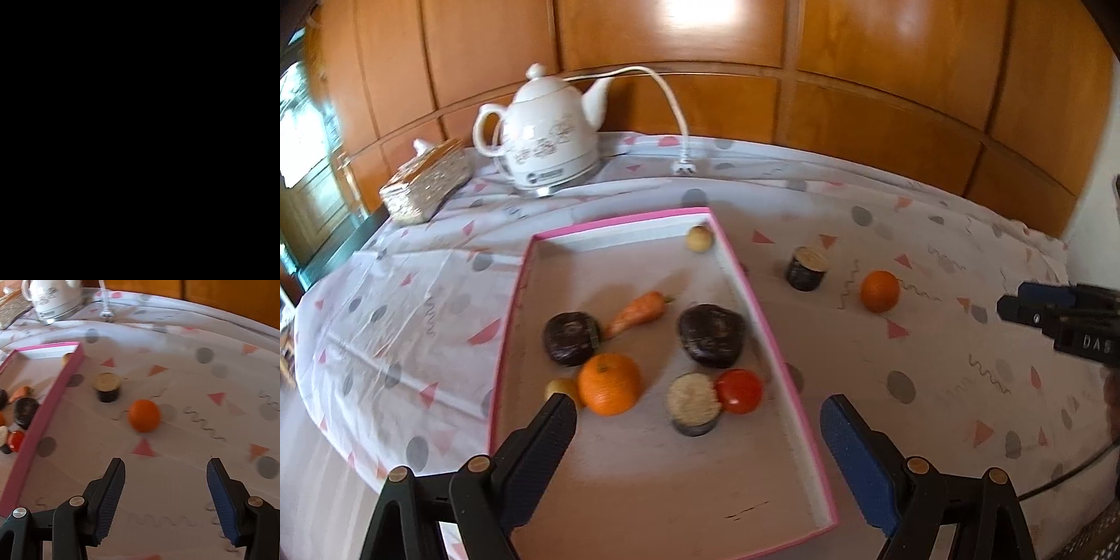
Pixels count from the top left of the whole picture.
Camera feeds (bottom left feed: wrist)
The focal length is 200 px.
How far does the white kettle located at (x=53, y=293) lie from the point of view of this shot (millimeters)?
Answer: 402mm or so.
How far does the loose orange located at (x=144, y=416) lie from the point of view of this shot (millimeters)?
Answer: 228mm or so.
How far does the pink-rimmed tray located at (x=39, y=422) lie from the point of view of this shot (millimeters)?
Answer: 229mm or so.
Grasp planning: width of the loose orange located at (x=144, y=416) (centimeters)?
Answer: I'd put it at 4.0cm.
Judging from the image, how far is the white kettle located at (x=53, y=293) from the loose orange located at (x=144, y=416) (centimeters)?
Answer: Best guess: 44.2cm.
